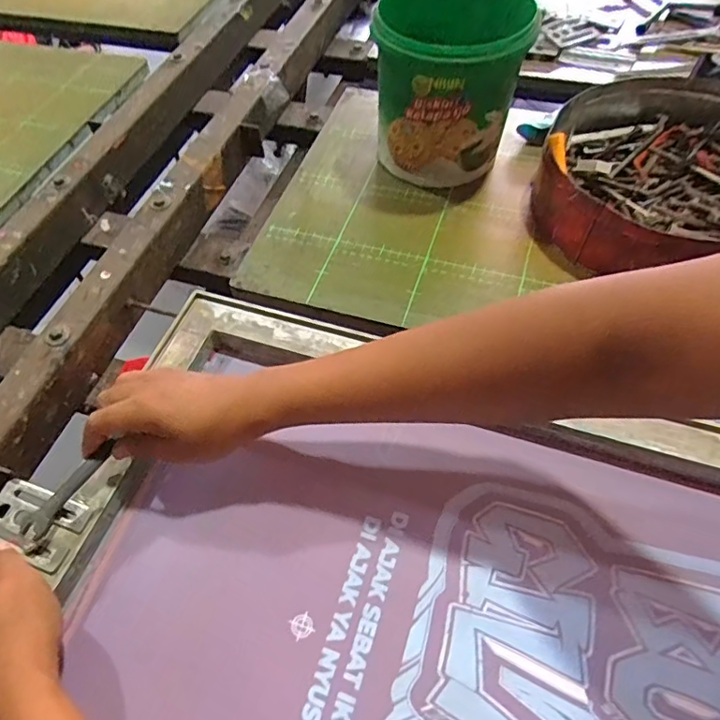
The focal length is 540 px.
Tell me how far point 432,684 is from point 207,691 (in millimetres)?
154

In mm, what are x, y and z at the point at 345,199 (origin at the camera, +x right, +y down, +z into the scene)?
(-19, -192, 655)

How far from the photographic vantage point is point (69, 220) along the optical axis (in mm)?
619

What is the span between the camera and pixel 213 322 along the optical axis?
502 millimetres

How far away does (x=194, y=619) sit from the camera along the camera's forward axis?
380 millimetres

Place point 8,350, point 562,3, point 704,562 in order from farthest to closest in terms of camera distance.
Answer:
point 562,3
point 8,350
point 704,562

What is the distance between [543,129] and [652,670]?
58.2cm

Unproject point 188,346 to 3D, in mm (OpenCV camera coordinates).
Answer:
(-159, -11, 486)

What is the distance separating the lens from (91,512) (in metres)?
0.399

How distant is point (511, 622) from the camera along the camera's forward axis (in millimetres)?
380

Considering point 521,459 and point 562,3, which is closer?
point 521,459

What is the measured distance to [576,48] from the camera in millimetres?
797

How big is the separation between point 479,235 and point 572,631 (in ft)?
1.315

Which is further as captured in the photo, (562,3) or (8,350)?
(562,3)

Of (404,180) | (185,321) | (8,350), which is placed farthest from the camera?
(404,180)

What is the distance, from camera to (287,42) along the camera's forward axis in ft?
2.550

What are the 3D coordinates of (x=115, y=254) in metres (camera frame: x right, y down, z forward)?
(-0.254, -0.109, 0.544)

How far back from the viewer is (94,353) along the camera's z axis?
506 millimetres

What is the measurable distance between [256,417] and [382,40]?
402 millimetres

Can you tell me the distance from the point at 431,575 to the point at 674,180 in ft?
1.605

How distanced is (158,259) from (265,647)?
1.325 ft

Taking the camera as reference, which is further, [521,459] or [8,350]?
[8,350]

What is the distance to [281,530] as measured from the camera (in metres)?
0.417
